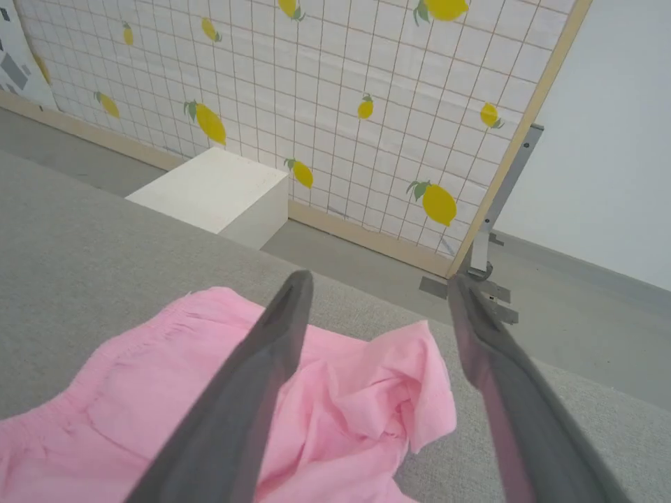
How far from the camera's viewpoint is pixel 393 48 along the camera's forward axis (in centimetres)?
59.6

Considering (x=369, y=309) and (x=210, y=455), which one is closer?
(x=210, y=455)

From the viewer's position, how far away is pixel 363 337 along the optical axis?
0.294 m

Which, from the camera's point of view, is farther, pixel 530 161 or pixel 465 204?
pixel 530 161

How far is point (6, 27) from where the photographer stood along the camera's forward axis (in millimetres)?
951

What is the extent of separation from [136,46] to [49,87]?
0.429m

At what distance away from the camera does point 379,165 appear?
74.9cm

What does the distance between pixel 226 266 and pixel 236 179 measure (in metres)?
0.537

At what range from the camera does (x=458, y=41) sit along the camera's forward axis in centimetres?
54.7

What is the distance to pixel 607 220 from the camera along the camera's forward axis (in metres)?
0.790

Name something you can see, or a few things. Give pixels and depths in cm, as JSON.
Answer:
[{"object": "lemon-print screen", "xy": [312, 105], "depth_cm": 72.8}, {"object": "white box", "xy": [214, 193], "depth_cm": 77.8}]

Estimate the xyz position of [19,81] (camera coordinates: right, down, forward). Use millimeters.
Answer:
(-953, -513, 1070)

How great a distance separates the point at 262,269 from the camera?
34.0cm

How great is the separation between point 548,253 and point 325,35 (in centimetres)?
78.4

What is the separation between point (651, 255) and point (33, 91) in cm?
180.2

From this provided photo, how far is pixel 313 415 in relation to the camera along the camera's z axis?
8.19 inches

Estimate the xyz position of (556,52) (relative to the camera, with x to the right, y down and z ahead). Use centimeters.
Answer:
(34.6, -31.3, 49.9)

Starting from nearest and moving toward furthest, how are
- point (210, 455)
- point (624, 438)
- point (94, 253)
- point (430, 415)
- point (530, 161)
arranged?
point (210, 455) < point (430, 415) < point (624, 438) < point (94, 253) < point (530, 161)
